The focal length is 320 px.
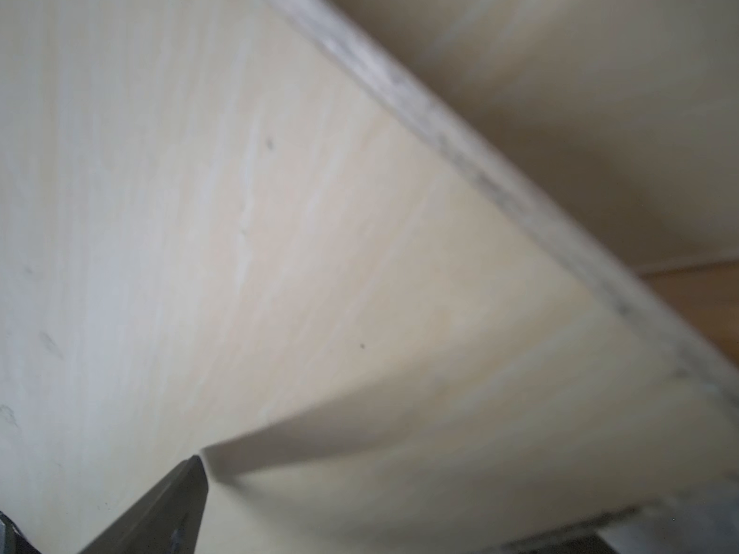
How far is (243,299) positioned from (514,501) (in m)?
0.081

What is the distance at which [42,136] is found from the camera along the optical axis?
0.228ft

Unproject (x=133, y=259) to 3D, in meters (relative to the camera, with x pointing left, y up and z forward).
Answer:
(0.057, 0.004, 0.072)

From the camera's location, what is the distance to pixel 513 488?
0.080 m

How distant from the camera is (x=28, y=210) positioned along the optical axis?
0.259 ft

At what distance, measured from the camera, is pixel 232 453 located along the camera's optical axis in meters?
0.101

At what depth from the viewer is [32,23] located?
0.062 meters

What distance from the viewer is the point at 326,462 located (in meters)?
0.093

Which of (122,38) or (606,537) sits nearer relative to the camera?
(122,38)

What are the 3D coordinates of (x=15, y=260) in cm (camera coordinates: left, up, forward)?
(10.8, 0.5, 8.9)

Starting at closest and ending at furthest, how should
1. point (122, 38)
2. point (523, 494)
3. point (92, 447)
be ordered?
point (122, 38) < point (523, 494) < point (92, 447)

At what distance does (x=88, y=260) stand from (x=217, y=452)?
68 millimetres

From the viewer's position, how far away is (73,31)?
0.059 m

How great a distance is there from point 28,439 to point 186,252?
0.153m

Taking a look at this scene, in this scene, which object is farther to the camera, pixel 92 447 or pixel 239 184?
pixel 92 447

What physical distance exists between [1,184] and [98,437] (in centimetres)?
9.1

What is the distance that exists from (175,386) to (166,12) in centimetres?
8.5

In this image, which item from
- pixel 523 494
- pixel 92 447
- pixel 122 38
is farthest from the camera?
pixel 92 447

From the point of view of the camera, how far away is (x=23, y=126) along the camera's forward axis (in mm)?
70

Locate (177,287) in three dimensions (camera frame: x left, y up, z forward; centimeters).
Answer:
(4.5, -0.2, 7.0)

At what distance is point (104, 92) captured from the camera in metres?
0.061

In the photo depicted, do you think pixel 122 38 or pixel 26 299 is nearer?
pixel 122 38

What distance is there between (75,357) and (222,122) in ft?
0.331
